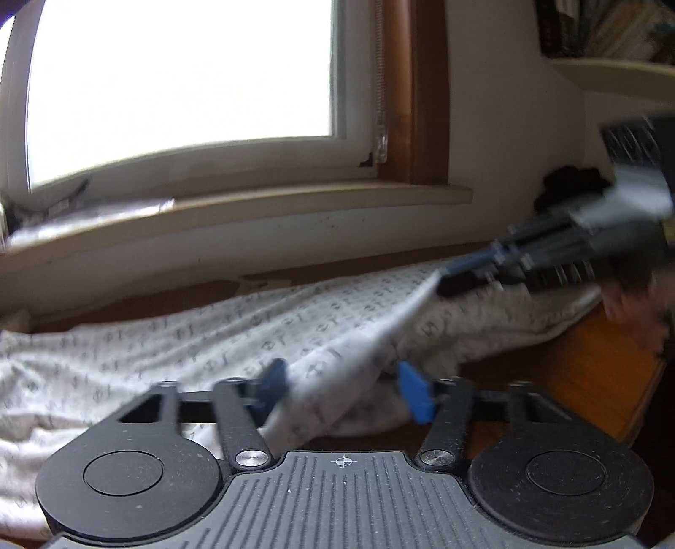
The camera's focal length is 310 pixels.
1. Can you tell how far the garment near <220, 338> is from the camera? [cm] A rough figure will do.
Roughly 26 cm from the viewpoint.
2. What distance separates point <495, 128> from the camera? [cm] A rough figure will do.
50 cm.
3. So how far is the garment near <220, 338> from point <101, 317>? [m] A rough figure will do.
It comes to 0.19 m.
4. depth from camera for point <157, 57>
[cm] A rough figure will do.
Estimated at 33 cm.
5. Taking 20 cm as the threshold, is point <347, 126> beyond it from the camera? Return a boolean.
True
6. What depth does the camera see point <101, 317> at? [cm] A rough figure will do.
Its depth is about 30 cm.
